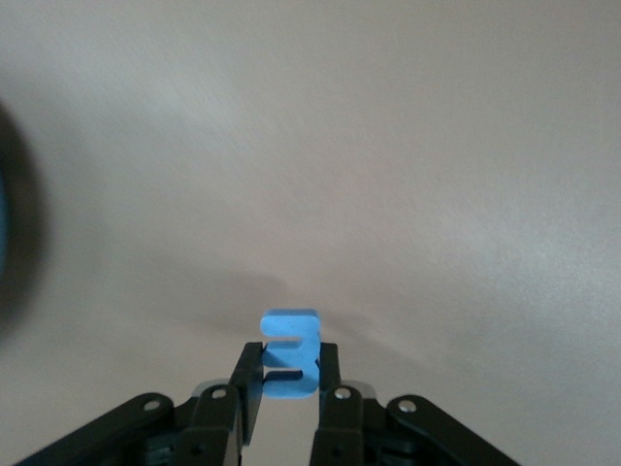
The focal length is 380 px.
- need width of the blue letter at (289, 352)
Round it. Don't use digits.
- Two centimetres.
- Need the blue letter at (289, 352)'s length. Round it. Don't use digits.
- Four centimetres.
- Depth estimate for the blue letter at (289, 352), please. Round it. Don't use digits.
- Fifteen centimetres.
